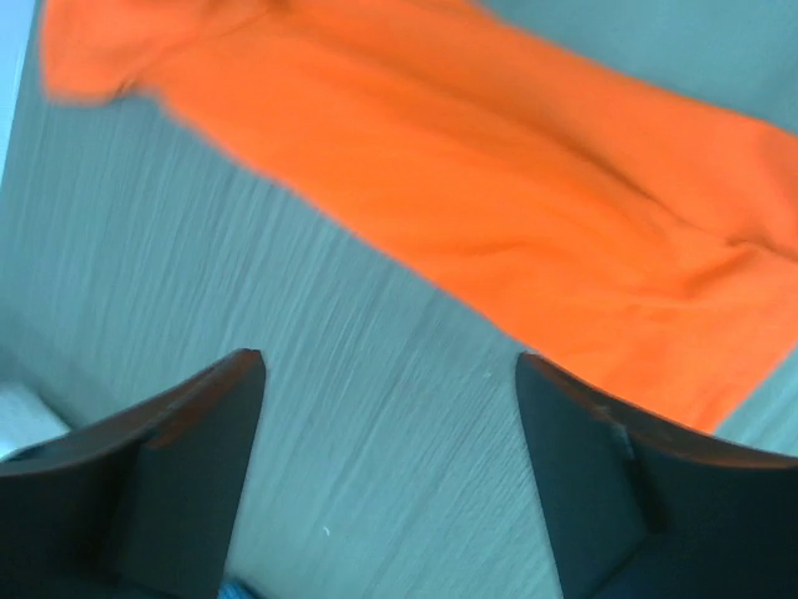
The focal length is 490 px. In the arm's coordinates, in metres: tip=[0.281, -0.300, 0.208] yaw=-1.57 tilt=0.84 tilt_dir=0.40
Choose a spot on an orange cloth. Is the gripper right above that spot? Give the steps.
Orange cloth: at (607, 212)
Going straight down, the gripper lands at: (506, 297)
Gap right in the image ≈ 0.059 m
Gap up in the image ≈ 0.053 m
Image right, in the arm's axes = (cos(yaw), sin(yaw)) = (cos(-1.57), sin(-1.57)) = (0.001, -1.000)
Image up, in the arm's axes = (-sin(yaw), cos(yaw)) = (1.000, 0.001)
Move = gap right × image right + gap up × image up = 0.059 × (0.001, -1.000) + 0.053 × (1.000, 0.001) = (0.053, -0.059) m
Target = tip + move = (0.281, -0.300) + (0.053, -0.059) = (0.334, -0.359) m
Length of the move = √(0.053² + (-0.059)²) = 0.079 m
Lined up (within 0.02 m)? 0.079 ≥ 0.02, so no
